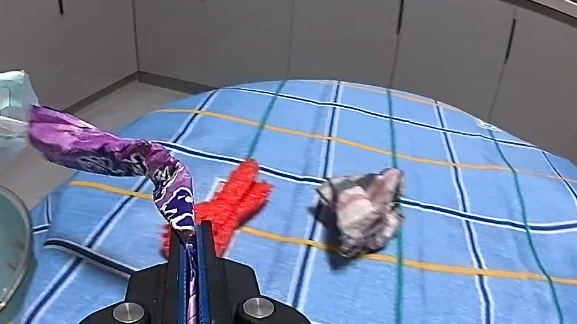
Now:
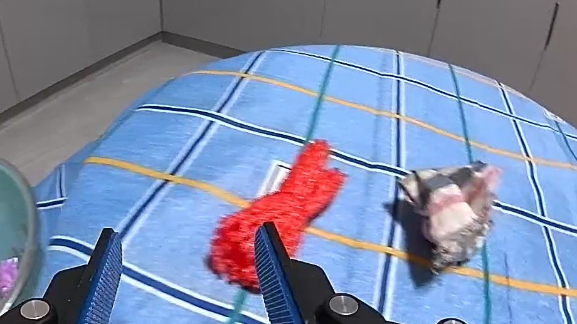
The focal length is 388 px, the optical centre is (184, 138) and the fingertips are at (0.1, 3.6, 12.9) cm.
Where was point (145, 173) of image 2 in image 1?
[115, 191]
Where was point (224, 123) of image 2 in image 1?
[178, 151]
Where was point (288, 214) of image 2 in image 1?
[221, 215]
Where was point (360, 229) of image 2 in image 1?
[286, 228]
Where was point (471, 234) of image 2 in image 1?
[371, 223]
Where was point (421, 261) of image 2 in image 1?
[334, 249]
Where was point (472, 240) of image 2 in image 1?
[375, 229]
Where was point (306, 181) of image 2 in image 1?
[236, 190]
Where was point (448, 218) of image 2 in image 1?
[350, 212]
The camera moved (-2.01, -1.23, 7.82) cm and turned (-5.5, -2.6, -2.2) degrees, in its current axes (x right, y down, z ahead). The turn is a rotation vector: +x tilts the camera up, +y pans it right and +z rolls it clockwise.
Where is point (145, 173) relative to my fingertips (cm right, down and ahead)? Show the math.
Match in image 1: (115, 191)
Lens distortion: small
Without the rotation = (115, 191) rotated by (5.5, 2.6, 2.2) degrees = (132, 151)
Shift in y = 151 - 173 = -22 px
Pixels from centre = 151 - 138 = 13 px
Depth = (focal length × move down - pixels from centre × move ahead) / shift = (388 × (-1.23) - 13 × 7.82) / (-22) = (-477.24 - 101.66) / (-22) = -578.9 / (-22) = 26.3 cm
Right of the camera = (x - centre x) × depth / focal length = (145 - 184) × 26.3 / 388 = -2.6 cm
Down from the camera = (y - centre y) × depth / focal length = (173 - 138) × 26.3 / 388 = 2.4 cm
Offset = (right, down, depth) - fingertips = (-2.6, 2.4, 26.3) - (0.1, 3.6, 12.9) = (-2.7, -1.2, 13.4) cm
Between the fingers? no
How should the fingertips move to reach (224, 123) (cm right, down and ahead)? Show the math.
Match in image 1: (178, 151)
Lens distortion: small
Without the rotation = (178, 151) rotated by (5.5, 2.6, 2.2) degrees = (196, 114)
Shift in x = 196 - 224 = -28 px
Pixels from centre = 196 - 184 = 12 px
Depth = (focal length × move right - pixels from centre × move ahead) / shift = (388 × (-2.01) - 12 × 7.82) / (-28) = (-779.88 - 93.84) / (-28) = -873.72 / (-28) = 31.2 cm
Right of the camera = (x - centre x) × depth / focal length = (224 - 184) × 31.2 / 388 = 3.2 cm
Down from the camera = (y - centre y) × depth / focal length = (123 - 138) × 31.2 / 388 = -1.2 cm
Offset = (right, down, depth) - fingertips = (3.2, -1.2, 31.2) - (0.1, 3.6, 12.9) = (3.1, -4.8, 18.3) cm
Between the fingers? no
